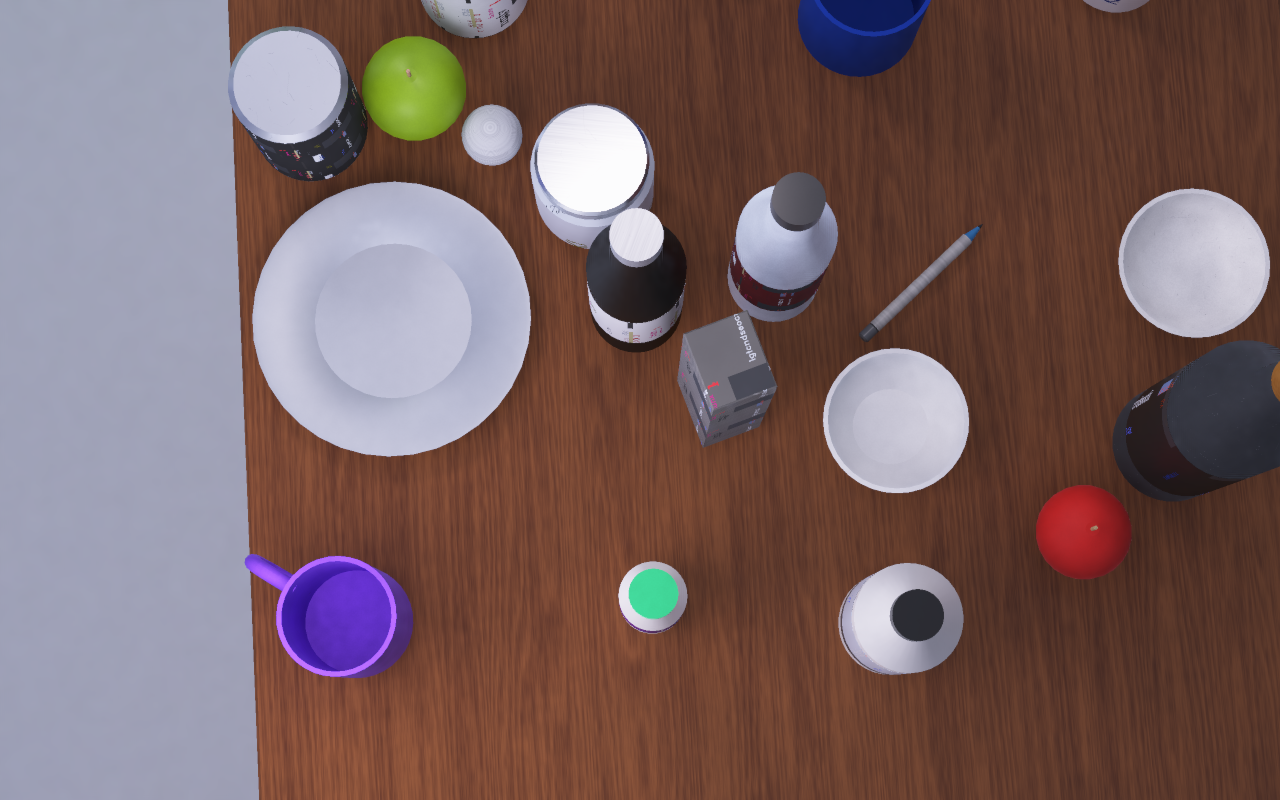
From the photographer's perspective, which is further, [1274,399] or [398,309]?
[398,309]

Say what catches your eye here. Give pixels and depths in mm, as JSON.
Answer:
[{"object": "bowl", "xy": [1194, 263], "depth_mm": 1463}]

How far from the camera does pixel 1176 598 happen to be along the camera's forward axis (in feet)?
4.716

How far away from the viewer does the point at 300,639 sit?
1.393 meters

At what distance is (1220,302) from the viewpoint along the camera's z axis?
1.457 metres

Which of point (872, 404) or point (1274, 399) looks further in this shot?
point (872, 404)

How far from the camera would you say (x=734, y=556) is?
4.726 feet

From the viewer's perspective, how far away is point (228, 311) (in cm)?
237.2

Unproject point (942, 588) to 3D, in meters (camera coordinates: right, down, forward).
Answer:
(0.180, 0.112, 1.325)

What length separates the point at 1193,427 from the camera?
125.9 cm

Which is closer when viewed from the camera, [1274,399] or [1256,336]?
[1274,399]

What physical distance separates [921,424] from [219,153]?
117.3 centimetres

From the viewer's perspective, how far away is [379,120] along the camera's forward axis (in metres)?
1.436

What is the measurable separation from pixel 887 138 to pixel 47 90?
1235 millimetres

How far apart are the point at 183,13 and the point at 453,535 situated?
1.159 meters

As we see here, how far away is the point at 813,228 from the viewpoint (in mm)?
1263

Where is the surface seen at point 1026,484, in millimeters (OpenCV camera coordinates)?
(251, 55, 1447)

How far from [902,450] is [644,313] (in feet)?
0.743
